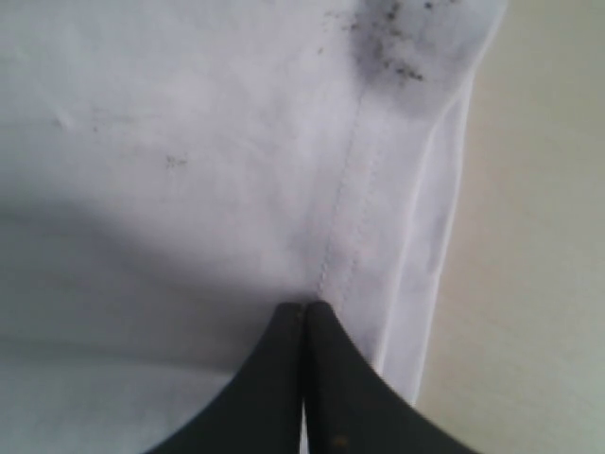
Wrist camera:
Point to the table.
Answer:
(539, 237)
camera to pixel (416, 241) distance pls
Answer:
13.6 centimeters
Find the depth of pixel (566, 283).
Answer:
13.5 centimeters
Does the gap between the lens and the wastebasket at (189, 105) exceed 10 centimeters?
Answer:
This photo doesn't show any wastebasket.
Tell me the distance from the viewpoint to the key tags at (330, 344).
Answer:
This photo doesn't show any key tags.
